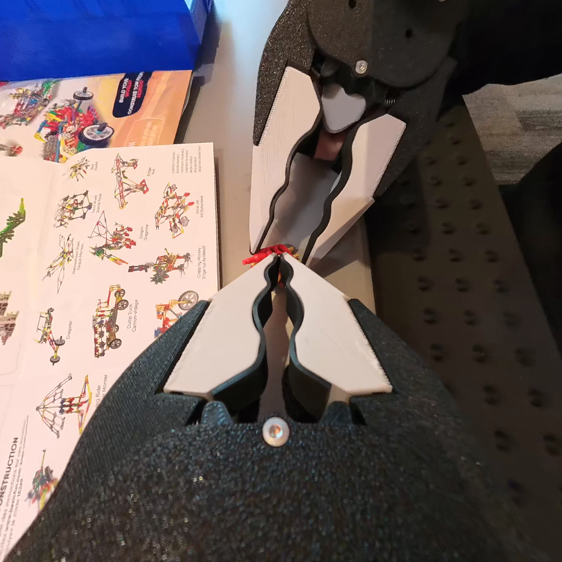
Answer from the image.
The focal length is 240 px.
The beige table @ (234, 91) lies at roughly 26.5 centimeters from the camera.
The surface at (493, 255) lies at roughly 16.1 centimeters from the camera.
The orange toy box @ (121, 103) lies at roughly 24.8 centimeters from the camera.
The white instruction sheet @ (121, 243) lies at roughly 18.2 centimeters from the camera.
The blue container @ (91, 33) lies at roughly 24.5 centimeters from the camera.
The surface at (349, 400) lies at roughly 6.2 centimeters from the camera.
